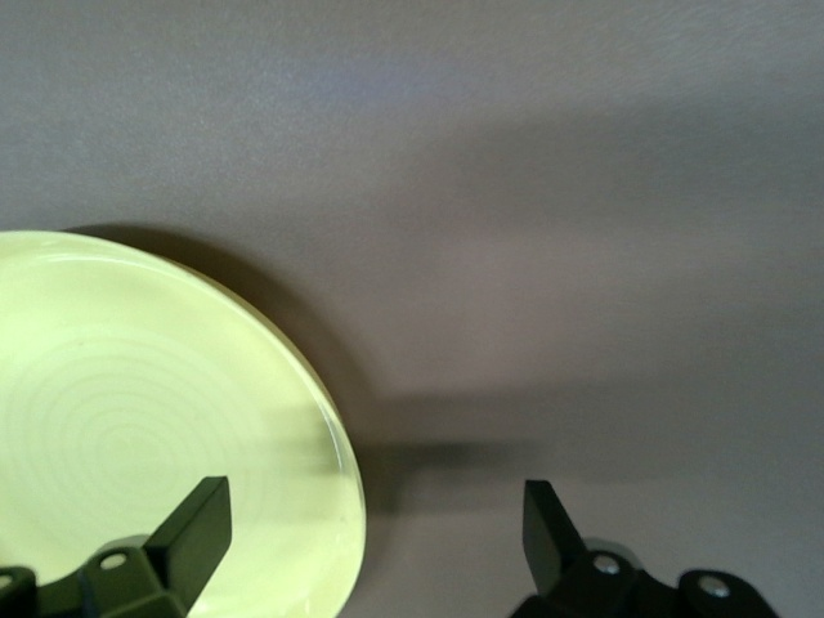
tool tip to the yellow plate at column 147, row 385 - 8.8 cm
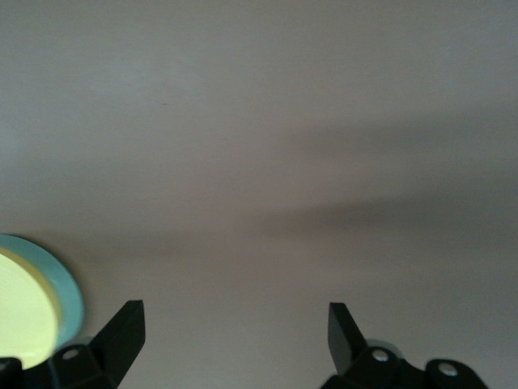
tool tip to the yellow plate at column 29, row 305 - 32.8 cm
